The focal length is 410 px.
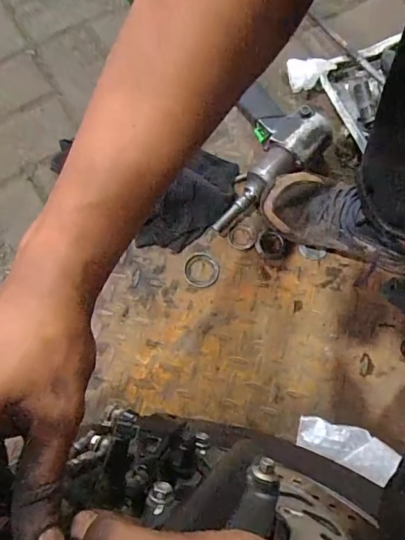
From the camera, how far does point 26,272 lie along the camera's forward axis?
0.665 feet

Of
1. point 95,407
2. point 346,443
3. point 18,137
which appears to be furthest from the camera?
point 18,137

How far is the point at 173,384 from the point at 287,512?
10.57 inches

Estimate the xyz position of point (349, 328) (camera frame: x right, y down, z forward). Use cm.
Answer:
(22.1, 8.9, 61.1)

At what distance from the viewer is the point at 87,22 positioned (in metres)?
0.721

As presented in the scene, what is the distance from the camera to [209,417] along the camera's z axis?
0.578 m

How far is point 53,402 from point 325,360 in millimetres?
487

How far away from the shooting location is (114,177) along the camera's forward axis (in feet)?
0.684

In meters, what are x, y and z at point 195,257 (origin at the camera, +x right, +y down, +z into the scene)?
(-0.012, -0.020, 0.635)

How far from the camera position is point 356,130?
66.6 centimetres

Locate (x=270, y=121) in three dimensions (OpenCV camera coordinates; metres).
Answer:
(0.107, -0.233, 0.634)

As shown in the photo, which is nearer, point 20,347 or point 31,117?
point 20,347

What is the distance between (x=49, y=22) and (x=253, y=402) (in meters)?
0.721

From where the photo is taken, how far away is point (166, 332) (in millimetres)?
607

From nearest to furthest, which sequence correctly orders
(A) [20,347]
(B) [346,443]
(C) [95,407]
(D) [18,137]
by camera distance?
(A) [20,347]
(B) [346,443]
(C) [95,407]
(D) [18,137]

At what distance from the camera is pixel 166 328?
60.8 cm

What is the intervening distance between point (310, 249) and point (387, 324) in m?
0.160

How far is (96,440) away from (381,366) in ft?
1.462

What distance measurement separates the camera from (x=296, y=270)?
0.637m

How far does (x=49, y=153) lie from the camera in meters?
0.666

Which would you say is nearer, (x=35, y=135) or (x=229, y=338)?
(x=229, y=338)

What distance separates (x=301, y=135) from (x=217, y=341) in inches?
13.13

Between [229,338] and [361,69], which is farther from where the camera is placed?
[361,69]
